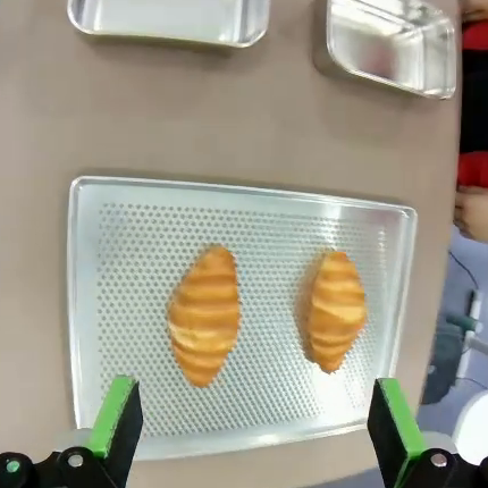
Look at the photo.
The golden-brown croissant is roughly 0.071 m across.
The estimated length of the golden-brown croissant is 0.143 m.
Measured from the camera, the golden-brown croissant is 0.389 m away.
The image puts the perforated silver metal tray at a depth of 0.385 m.
